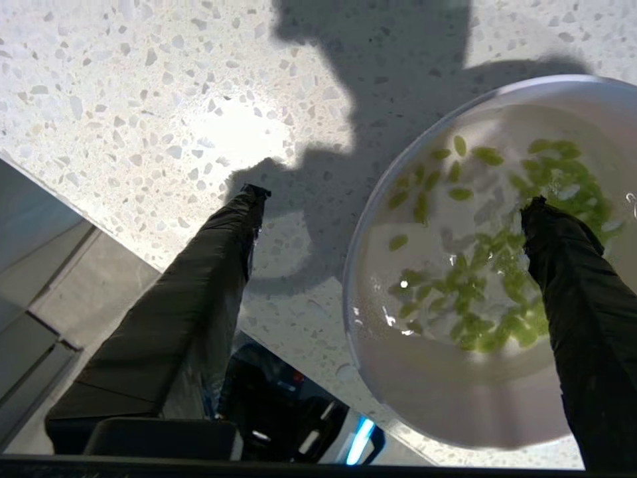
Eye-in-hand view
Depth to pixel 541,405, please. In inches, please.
5.5
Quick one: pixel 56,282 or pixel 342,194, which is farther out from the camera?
pixel 56,282
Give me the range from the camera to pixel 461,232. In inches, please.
5.7
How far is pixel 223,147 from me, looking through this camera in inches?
6.0
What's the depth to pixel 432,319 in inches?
6.0
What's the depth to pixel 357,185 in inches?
6.4
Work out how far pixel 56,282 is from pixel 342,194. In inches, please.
45.2
